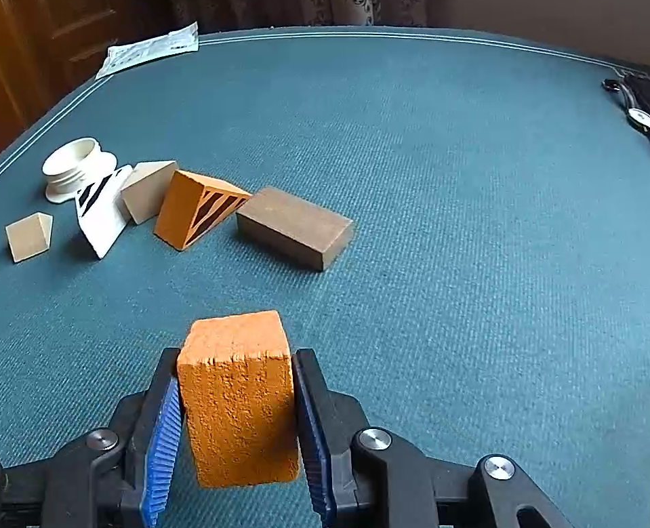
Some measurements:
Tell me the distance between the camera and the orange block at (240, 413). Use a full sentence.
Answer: The distance between the lens and the orange block at (240, 413) is 10.3 cm.
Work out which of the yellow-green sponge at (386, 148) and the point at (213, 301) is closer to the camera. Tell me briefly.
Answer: I can't find the yellow-green sponge in this picture.
